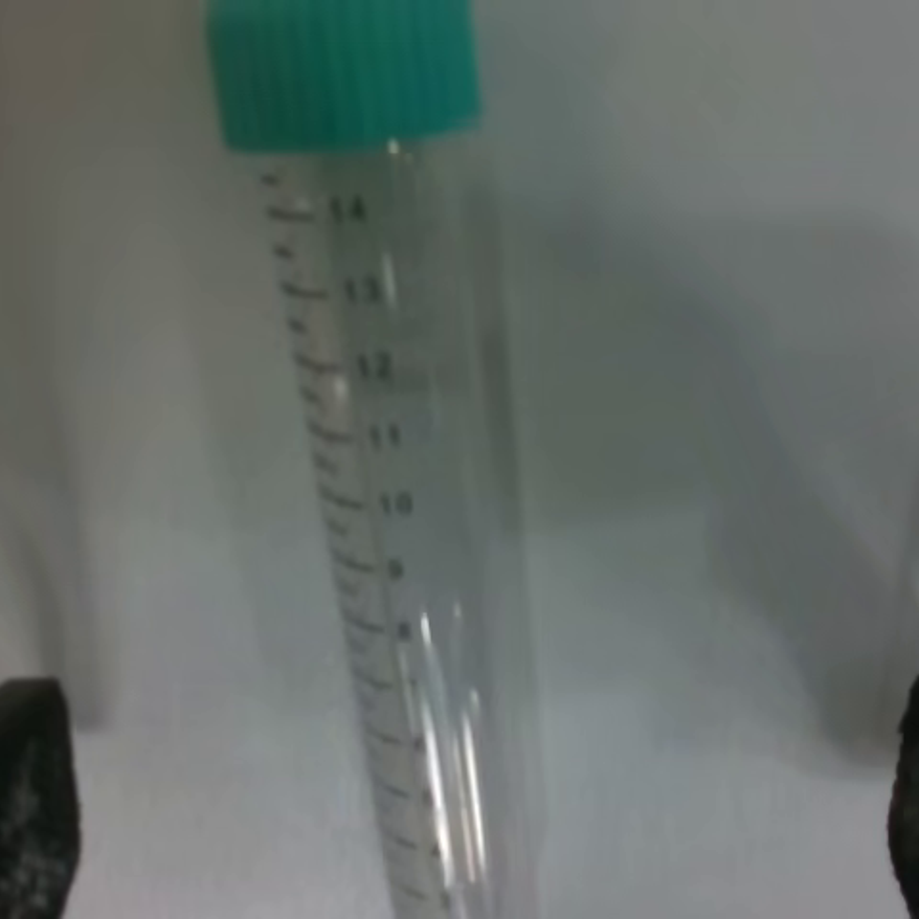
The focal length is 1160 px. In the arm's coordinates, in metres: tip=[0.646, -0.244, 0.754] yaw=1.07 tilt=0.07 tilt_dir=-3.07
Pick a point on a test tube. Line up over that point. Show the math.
Test tube: pixel (408, 577)
Going straight down, the gripper lands at: (471, 716)
Error right in the image ~ -0.007 m
Error up in the image ~ 0.017 m
Image right, in the arm's axes = (cos(yaw), sin(yaw)) = (cos(1.07), sin(1.07)) = (0.480, 0.877)
Image up, in the arm's axes = (-sin(yaw), cos(yaw)) = (-0.877, 0.480)
Move = error right * image right + error up * image up = -0.007 * (0.480, 0.877) + 0.017 * (-0.877, 0.480) = (-0.018, 0.002) m
Goal = tip + move = (0.646, -0.244) + (-0.018, 0.002) = (0.628, -0.242) m
Length of the move = sqrt((-0.018)**2 + 0.002**2) = 0.018 m
Already lined up (within 0.02 m)? 0.018 < 0.02, so yes
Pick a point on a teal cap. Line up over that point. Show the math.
Teal cap: pixel (343, 71)
Going straight down, the gripper lands at: (471, 716)
Error right in the image ~ -0.012 m
Error up in the image ~ 0.065 m
Image right, in the arm's axes = (cos(yaw), sin(yaw)) = (cos(1.07), sin(1.07)) = (0.480, 0.877)
Image up, in the arm's axes = (-sin(yaw), cos(yaw)) = (-0.877, 0.480)
Move = error right * image right + error up * image up = -0.012 * (0.480, 0.877) + 0.065 * (-0.877, 0.480) = (-0.063, 0.021) m
Goal = tip + move = (0.646, -0.244) + (-0.063, 0.021) = (0.583, -0.223) m
Length of the move = sqrt((-0.063)**2 + 0.021**2) = 0.066 m
Already lined up (within 0.02 m)? 0.066 >= 0.02, so no
